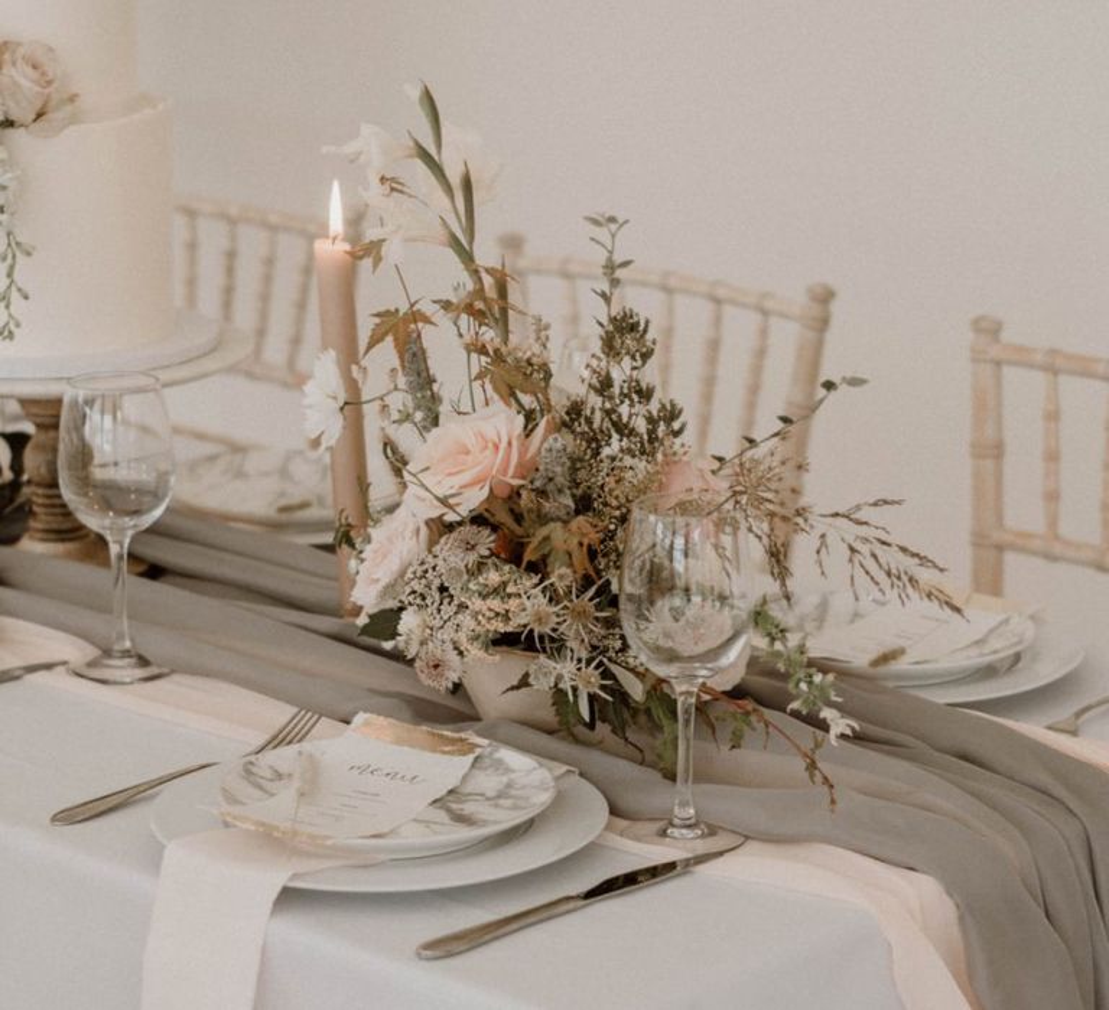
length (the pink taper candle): 0.3 meters
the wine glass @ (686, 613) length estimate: 0.2 meters
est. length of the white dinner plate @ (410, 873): 0.3 meters
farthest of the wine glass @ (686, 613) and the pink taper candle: the pink taper candle
